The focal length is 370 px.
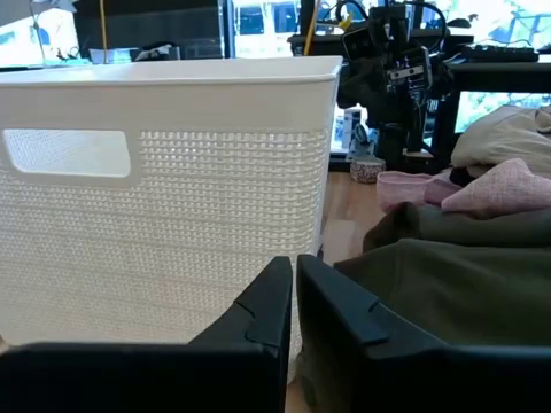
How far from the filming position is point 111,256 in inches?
9.07

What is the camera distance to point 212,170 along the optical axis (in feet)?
0.62

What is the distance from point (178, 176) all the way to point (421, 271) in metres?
0.20

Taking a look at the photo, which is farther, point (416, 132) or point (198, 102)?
point (416, 132)

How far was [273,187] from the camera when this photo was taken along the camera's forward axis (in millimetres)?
189

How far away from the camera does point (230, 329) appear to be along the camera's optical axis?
62mm

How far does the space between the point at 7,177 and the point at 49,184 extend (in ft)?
0.10

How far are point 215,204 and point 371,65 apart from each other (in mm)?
441

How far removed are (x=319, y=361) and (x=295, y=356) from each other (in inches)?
7.72

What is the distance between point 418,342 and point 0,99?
22.9 centimetres

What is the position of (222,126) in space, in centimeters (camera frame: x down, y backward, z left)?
(-3.8, -17.8, 2.6)

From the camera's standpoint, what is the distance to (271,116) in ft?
0.56

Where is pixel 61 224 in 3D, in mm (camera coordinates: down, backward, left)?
(11, -225, 135)

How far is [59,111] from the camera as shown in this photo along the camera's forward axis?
18.8cm

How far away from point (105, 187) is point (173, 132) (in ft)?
0.19

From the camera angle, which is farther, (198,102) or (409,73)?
(409,73)

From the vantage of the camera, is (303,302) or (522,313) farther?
(522,313)

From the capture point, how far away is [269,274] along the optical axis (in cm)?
8.7

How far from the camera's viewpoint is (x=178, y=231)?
21.2 cm

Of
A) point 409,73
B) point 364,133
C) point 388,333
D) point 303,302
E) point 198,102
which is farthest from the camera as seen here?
point 364,133

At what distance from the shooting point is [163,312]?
246 millimetres

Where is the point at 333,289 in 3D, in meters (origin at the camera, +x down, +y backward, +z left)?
(0.018, -0.079, -0.012)

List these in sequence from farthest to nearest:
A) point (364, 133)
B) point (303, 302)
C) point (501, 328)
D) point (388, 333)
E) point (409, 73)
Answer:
point (364, 133) → point (409, 73) → point (501, 328) → point (303, 302) → point (388, 333)
